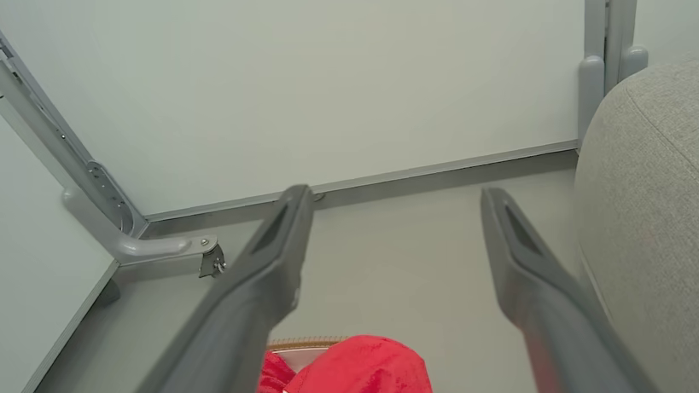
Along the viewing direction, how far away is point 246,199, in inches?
35.8
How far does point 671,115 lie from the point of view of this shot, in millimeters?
330
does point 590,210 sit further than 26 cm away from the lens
Yes.
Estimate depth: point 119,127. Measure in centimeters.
82.7
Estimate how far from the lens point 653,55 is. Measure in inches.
24.4
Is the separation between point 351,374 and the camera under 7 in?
No.
